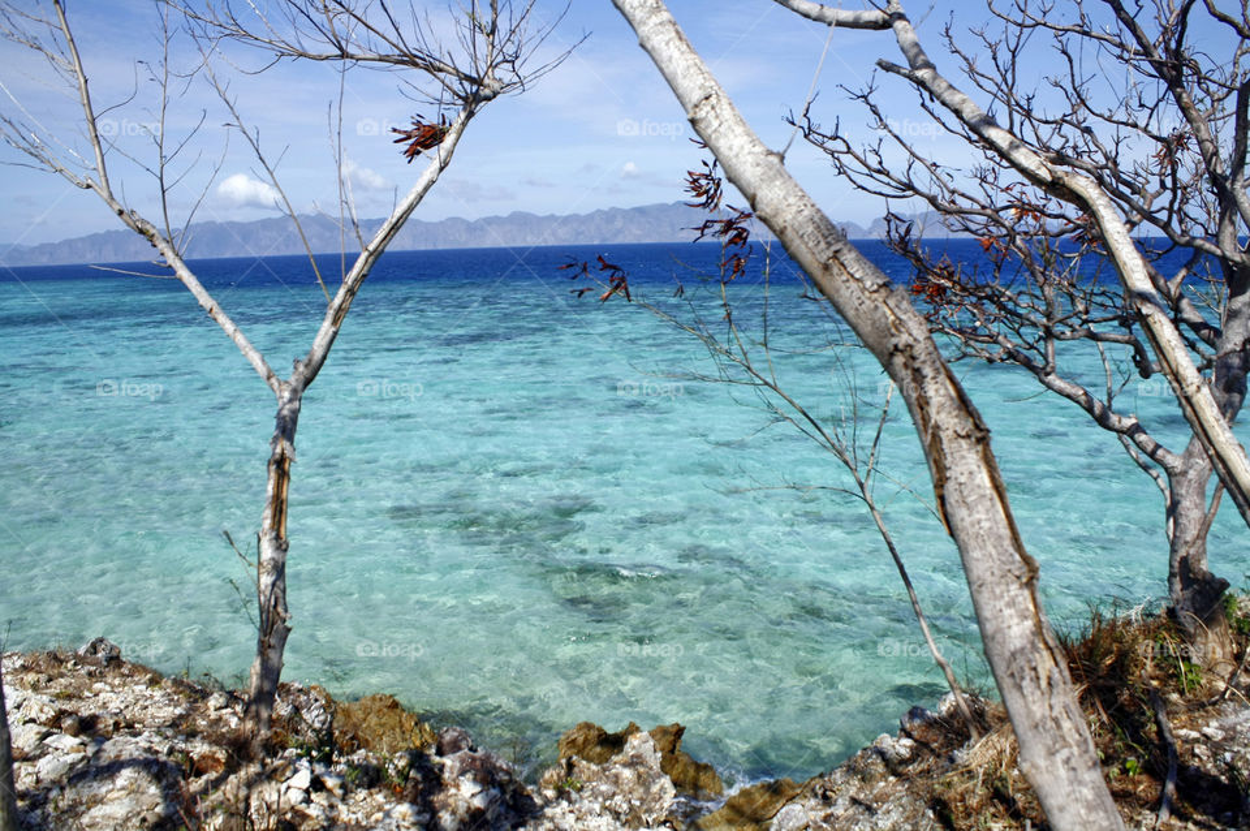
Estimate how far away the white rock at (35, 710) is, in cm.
431.6
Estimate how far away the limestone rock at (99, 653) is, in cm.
575.8
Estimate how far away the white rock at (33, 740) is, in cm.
403.9
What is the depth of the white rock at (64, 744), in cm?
403.9
